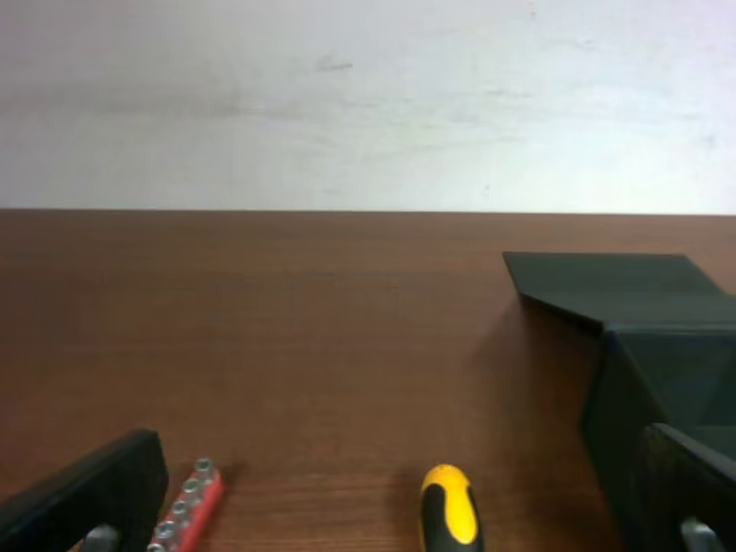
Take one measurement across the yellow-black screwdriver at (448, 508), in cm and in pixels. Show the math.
Actual span: about 2.7 cm
Edge pixels: (420, 508), (476, 508)
Span in the image = 476 - 420 = 56 px
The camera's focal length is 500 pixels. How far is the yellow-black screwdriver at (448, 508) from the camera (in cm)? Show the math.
Distance from the camera = focal length * actual span / span in the image = 500 * 2.7 / 56 = 24.1 cm
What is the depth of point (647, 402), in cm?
24.6
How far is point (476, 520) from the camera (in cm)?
23.9
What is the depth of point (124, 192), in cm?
60.5
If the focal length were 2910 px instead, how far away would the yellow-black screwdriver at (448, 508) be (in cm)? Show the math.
Distance from the camera = focal length * actual span / span in the image = 2910 * 2.7 / 56 = 140.3 cm
